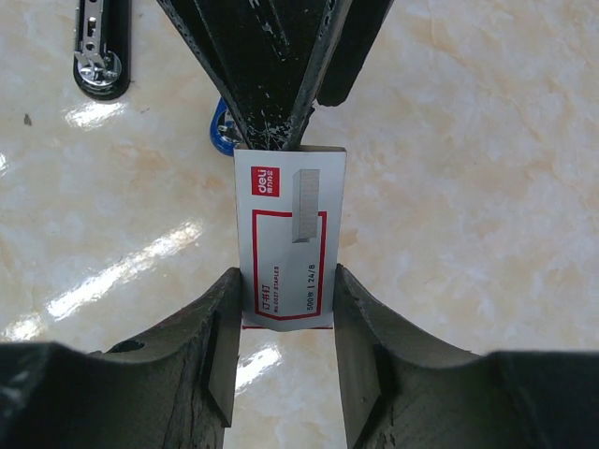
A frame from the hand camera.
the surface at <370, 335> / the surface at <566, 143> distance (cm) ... 38.3
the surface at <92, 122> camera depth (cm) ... 26.2
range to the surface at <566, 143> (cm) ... 35.6
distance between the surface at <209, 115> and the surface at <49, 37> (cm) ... 12.4
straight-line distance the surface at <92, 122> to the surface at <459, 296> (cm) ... 32.0
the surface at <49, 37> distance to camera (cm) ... 26.2
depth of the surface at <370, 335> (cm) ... 8.2
